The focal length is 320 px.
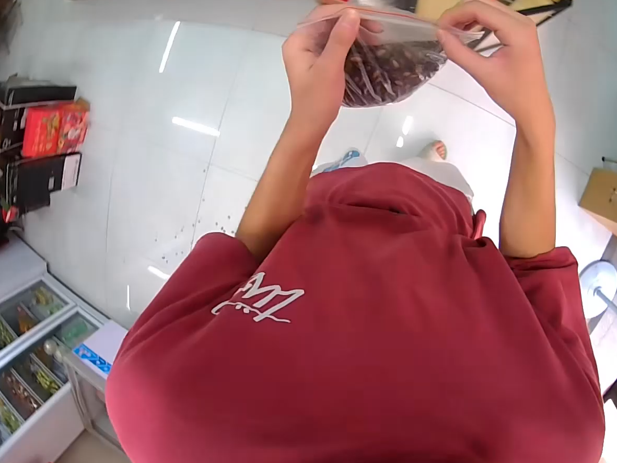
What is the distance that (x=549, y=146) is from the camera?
25.5 centimetres

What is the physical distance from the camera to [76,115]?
1.782 meters

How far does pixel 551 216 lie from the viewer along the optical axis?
1.064 feet

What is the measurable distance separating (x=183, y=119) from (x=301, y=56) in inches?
68.18

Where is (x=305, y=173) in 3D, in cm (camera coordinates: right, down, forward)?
(-0.4, -6.8, 37.2)

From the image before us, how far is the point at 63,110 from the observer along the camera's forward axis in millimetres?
1789

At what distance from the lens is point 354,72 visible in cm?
30.5

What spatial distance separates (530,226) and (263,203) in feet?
1.114

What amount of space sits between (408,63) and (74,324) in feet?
10.291

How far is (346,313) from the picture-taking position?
0.276m

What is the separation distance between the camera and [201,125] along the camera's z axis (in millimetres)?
1740

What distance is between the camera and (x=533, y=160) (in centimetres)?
26.6

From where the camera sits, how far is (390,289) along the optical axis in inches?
12.31

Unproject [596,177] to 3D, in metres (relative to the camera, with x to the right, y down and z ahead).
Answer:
(1.725, -0.350, 1.335)

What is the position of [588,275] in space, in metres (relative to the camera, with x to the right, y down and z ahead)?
(1.803, 0.270, 1.472)
